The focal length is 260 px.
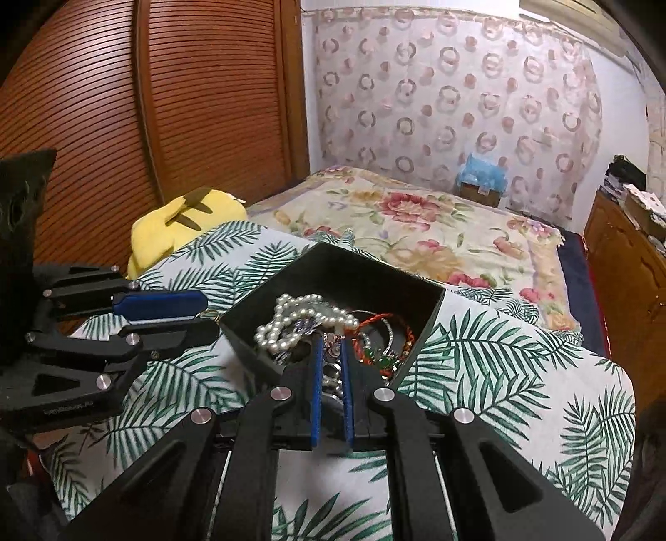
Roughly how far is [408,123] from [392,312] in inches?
75.12

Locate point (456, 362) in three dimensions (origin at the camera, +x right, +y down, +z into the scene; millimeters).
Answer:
(108, 71, 197)

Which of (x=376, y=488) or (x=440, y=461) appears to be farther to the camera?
(x=376, y=488)

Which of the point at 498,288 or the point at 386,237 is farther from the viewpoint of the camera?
the point at 386,237

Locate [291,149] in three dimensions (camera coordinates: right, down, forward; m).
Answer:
(-0.212, -0.696, 1.224)

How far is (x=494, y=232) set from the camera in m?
0.901

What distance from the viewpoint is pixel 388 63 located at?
1.358 metres

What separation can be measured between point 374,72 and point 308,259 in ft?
6.560

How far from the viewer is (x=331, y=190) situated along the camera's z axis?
1.146m

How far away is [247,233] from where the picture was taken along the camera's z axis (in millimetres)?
383

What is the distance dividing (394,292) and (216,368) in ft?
0.568

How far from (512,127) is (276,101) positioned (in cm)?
156.3

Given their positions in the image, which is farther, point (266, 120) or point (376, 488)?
point (266, 120)

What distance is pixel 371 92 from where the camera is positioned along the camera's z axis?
1.568m

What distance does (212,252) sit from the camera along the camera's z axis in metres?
0.353

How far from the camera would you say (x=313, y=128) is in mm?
1962

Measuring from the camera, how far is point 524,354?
7.41 inches

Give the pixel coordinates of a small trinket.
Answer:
[332,343]
